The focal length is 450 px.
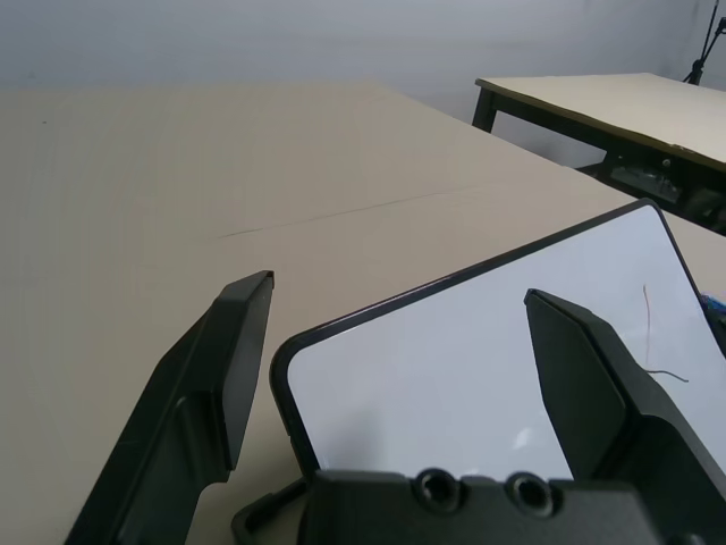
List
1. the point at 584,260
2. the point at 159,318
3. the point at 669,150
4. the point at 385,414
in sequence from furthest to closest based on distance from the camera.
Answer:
1. the point at 669,150
2. the point at 159,318
3. the point at 584,260
4. the point at 385,414

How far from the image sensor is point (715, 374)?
256 millimetres

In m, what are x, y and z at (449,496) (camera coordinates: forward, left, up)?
(0.058, -0.011, -0.029)

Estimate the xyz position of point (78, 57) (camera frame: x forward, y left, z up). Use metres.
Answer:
(0.721, 0.462, 0.356)

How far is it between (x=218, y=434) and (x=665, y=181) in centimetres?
89.4

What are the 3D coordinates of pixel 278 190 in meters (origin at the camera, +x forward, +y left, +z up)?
(0.485, 0.092, 0.093)

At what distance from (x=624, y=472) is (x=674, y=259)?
0.768 feet

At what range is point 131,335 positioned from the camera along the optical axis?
0.299m

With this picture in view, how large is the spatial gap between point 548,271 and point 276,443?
0.170 m

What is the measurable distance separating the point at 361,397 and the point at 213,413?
74 mm

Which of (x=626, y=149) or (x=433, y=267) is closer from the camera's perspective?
(x=433, y=267)

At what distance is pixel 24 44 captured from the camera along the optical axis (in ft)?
2.228

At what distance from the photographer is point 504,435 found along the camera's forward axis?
170 millimetres

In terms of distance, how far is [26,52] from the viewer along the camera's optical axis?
68.5 centimetres

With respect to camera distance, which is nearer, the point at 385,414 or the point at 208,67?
the point at 385,414

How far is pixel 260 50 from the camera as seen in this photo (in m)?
0.877

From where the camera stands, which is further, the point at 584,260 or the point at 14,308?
the point at 14,308

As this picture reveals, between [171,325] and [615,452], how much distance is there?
28.8cm

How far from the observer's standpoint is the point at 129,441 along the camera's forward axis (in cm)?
6.8

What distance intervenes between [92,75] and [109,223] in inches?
19.45

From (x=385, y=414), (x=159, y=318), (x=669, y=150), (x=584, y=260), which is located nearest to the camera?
(x=385, y=414)

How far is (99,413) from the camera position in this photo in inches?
9.86

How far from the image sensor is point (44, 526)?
0.654 feet
